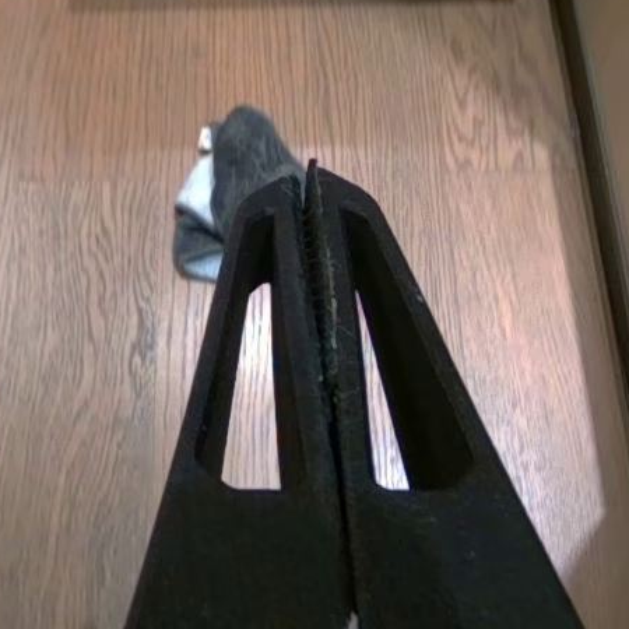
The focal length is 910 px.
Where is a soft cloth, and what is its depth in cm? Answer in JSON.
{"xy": [245, 158], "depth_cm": 74.8}
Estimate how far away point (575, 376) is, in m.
0.731
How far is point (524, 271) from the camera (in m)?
0.768
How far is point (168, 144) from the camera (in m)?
0.821
